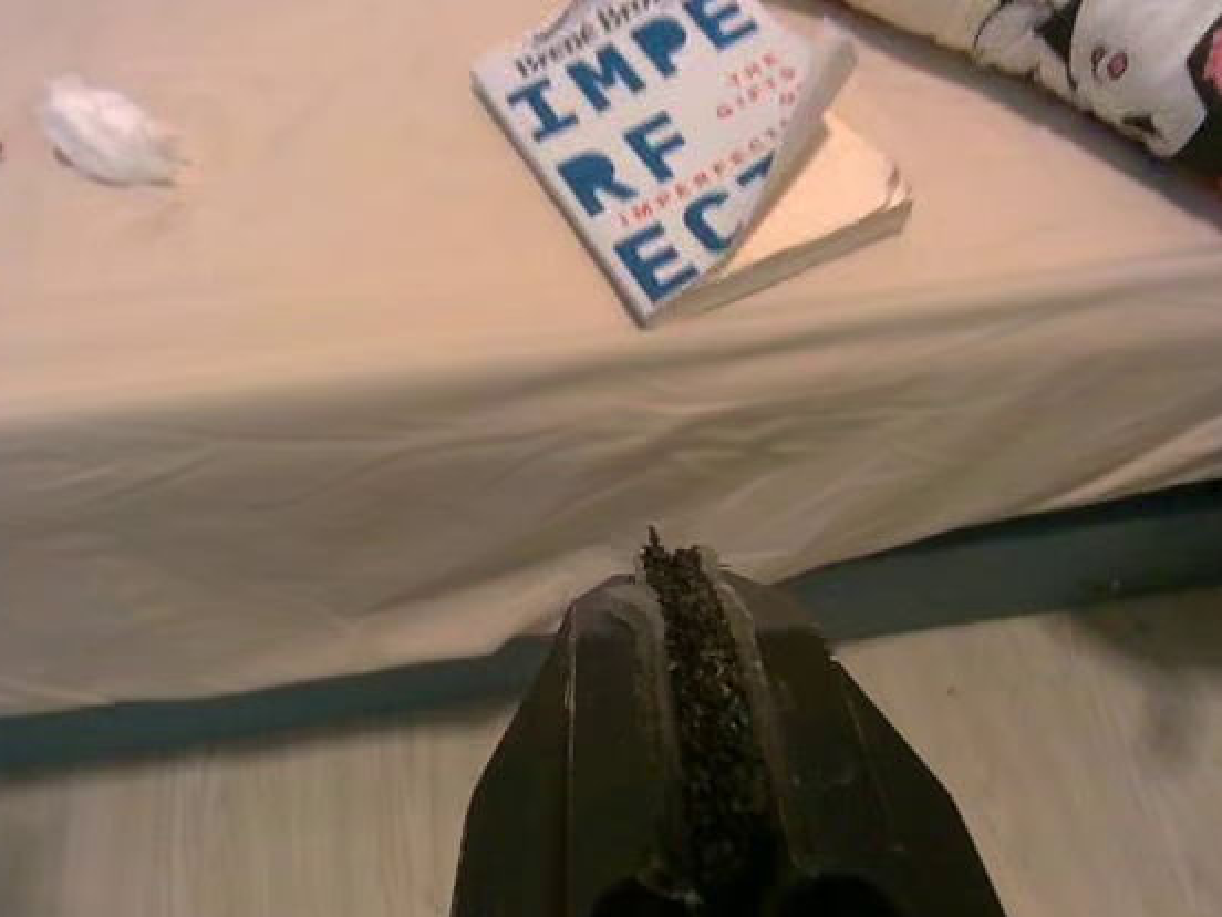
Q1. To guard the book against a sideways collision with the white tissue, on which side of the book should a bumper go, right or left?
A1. left

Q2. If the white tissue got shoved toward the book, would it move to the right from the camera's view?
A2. yes

